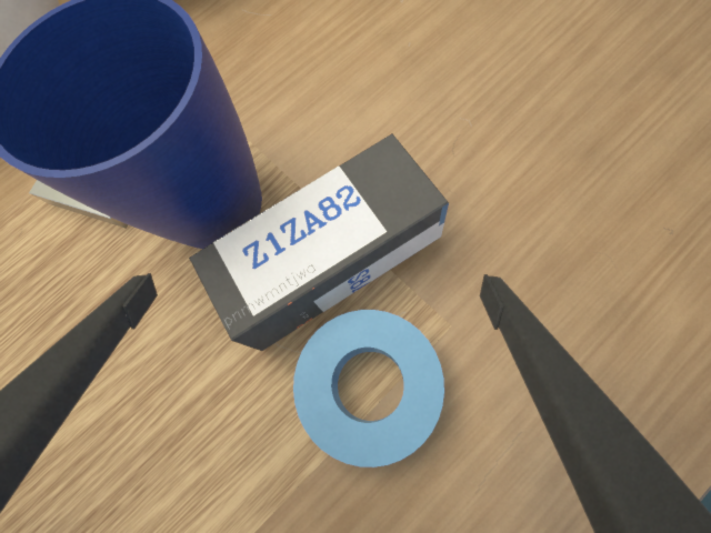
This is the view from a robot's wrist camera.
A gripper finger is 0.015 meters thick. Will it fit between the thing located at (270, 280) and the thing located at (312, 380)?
No.

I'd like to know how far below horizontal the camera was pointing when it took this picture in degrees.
71°.

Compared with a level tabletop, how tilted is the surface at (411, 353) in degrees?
0°.

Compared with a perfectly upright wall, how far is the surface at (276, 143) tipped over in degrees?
90°.

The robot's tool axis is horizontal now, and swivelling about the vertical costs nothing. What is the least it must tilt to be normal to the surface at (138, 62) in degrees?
5°.

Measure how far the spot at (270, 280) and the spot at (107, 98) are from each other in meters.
0.114 meters.

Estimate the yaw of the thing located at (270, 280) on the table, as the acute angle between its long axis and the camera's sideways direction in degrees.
32°.

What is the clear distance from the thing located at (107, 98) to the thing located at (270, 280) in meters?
0.010 meters.

